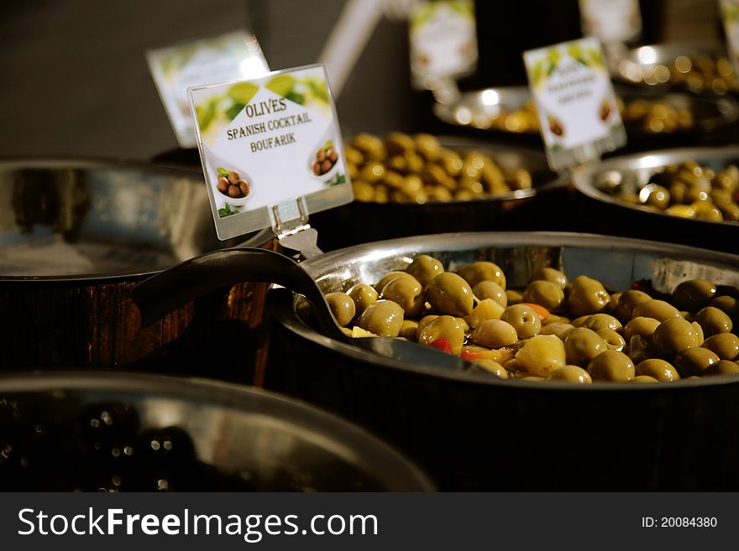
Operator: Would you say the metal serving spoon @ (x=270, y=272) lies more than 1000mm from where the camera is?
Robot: No
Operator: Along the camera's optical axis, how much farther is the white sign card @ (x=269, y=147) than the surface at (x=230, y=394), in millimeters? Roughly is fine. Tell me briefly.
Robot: Approximately 242mm.
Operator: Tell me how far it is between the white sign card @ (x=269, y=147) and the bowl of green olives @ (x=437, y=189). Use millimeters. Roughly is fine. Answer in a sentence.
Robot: It's about 331mm.
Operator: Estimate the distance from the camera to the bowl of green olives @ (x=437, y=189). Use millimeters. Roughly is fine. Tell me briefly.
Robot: Estimated at 1168mm.
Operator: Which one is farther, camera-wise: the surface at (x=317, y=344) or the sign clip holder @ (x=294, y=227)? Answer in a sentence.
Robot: The sign clip holder @ (x=294, y=227) lies farther out.
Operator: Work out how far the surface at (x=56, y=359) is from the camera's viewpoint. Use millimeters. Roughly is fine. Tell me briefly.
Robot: Depth: 768mm.
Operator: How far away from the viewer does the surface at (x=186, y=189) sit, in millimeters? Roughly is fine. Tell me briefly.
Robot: Around 956mm.
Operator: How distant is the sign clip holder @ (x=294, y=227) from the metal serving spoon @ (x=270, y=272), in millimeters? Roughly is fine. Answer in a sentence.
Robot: It comes to 125mm.
